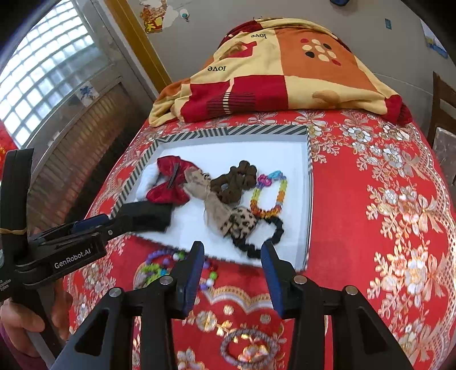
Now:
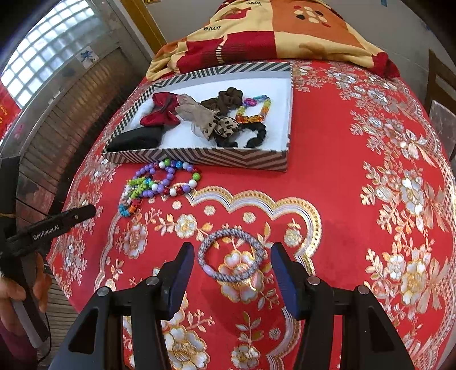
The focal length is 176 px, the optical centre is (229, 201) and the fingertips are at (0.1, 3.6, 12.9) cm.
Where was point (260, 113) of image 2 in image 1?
[277, 202]
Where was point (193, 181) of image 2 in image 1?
[210, 281]
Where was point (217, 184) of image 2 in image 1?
[235, 284]
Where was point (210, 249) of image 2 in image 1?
[230, 343]
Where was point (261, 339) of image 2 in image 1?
out of view
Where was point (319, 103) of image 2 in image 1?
[336, 179]
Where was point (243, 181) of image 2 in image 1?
[260, 283]
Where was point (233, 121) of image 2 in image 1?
[249, 214]
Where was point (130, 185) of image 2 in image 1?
[144, 272]
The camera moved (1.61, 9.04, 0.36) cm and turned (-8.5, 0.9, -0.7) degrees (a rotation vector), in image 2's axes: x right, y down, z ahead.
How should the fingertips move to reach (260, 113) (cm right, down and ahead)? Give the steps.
Same point in image 1: (277, 202)
Lens distortion: too large to triangulate
Depth: about 22.5 cm
Right of the camera: about 4.5 cm
Down from the camera: about -12.6 cm
From the fingertips = (right, down, depth) - fingertips = (4.5, -12.6, 22.5) - (0.1, 3.6, 12.9) = (4.4, -16.2, 9.6) cm
Between the fingers? no
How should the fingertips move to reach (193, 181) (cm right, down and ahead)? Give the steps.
Same point in image 1: (210, 281)
Lens distortion: too large to triangulate
Depth: about 20.5 cm
Right of the camera = (x - centre x) * depth / focal length = (193 - 229) * 20.5 / 176 = -4.2 cm
Down from the camera = (y - centre y) * depth / focal length = (181 - 201) * 20.5 / 176 = -2.3 cm
From the fingertips = (right, down, depth) - fingertips = (-4.2, -2.3, 20.5) - (0.1, 3.6, 12.9) = (-4.3, -5.9, 7.6) cm
Between the fingers? no
